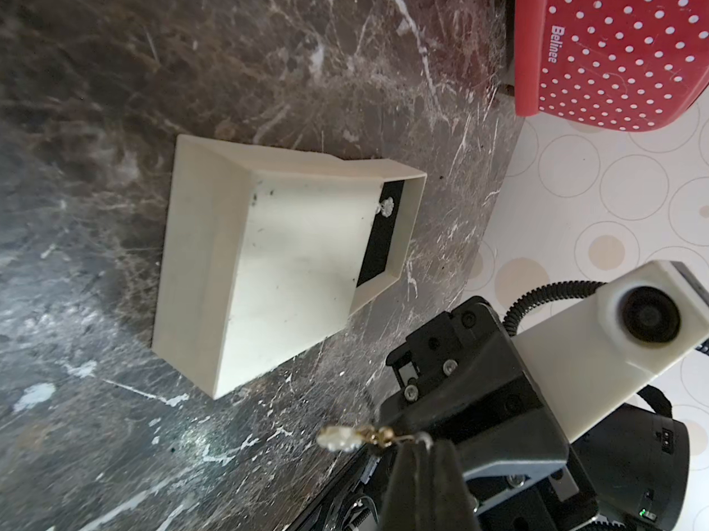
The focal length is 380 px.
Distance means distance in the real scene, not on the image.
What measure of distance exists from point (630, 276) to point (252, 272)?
0.145 metres

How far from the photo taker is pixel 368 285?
251 mm

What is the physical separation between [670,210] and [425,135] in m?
0.531

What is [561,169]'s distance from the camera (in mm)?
622

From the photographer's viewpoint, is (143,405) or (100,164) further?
(143,405)

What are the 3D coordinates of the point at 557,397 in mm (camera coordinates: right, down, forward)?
(87, 53, 150)

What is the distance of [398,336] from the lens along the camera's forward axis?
433 mm

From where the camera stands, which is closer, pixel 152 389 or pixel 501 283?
pixel 152 389

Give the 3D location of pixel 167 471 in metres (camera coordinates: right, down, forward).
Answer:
(-0.084, 0.089, 0.199)

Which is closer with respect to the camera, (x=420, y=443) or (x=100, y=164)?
(x=420, y=443)

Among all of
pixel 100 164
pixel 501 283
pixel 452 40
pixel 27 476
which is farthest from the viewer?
pixel 501 283

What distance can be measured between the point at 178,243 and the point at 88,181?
3.1 cm

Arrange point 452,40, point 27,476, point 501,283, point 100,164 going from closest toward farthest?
point 100,164, point 27,476, point 452,40, point 501,283

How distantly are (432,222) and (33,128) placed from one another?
1.055ft

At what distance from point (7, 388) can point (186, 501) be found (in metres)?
0.124

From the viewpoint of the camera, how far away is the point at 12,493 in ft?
0.468

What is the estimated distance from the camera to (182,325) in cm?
14.9

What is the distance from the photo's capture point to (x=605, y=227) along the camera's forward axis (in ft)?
1.948

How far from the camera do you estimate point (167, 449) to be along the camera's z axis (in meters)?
0.193

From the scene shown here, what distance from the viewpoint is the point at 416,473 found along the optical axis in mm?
80

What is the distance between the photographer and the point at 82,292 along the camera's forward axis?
13.4 cm

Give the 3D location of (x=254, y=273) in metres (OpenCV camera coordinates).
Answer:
(-0.032, 0.002, 0.137)

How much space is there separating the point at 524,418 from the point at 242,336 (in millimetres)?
106
